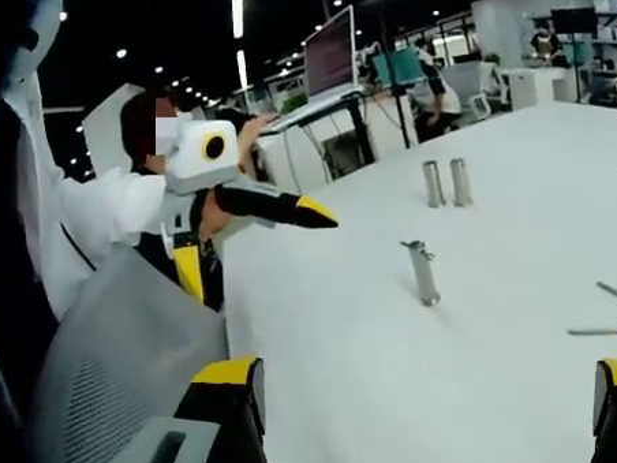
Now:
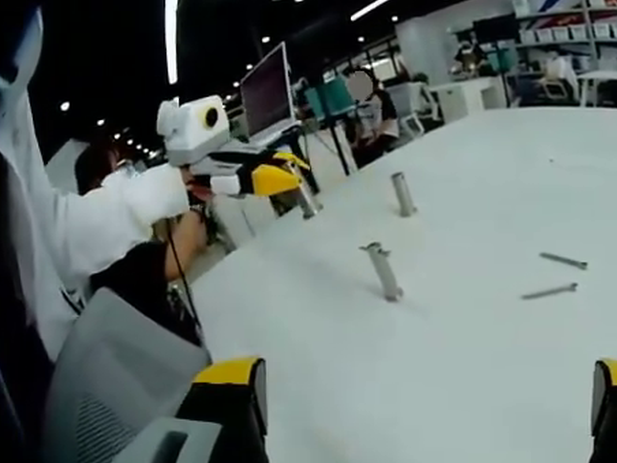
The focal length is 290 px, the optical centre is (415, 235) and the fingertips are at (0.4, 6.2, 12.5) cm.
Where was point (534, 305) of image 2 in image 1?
[581, 343]
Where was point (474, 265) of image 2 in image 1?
[524, 281]
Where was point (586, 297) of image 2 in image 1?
out of view
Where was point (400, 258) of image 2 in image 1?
[445, 257]
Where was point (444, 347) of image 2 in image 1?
[473, 374]
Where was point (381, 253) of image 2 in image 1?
[423, 254]
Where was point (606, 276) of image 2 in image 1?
out of view
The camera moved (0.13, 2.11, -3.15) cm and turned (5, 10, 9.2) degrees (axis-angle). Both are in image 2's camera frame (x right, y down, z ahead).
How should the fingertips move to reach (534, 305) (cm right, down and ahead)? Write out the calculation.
Match in image 1: (581, 343)
Lens distortion: too large to triangulate
Estimated depth ≈ 22.7 cm
Right of the camera ≈ 10.1 cm
Down from the camera ≈ 6.0 cm
Offset = (right, down, depth) − fingertips = (10.1, 6.0, 22.7) − (0.4, 6.2, 12.5) = (9.7, -0.2, 10.2) cm
Between the fingers? no
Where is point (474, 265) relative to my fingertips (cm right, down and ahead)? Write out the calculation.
Match in image 1: (524, 281)
Lens distortion: small
Corrected for the turn = (524, 281) rotated by (-5, -10, -9.2) degrees = (478, 291)
Shift in y = 291 − 265 = 26 px
Pixels from centre = 291 − 235 = 56 px
Depth = (focal length × move down − pixels from centre × move ahead) ÷ shift = (290 × 2.11 − 56 × (-3.15)) ÷ 26 = (611.9 − (-176.4)) ÷ 26 = 788.3 ÷ 26 = 30.3 cm
Right of the camera ≈ 6.3 cm
Down from the camera ≈ 3.2 cm
Offset = (right, down, depth) − fingertips = (6.3, 3.2, 30.3) − (0.4, 6.2, 12.5) = (5.9, -3.0, 17.8) cm
Between the fingers? no
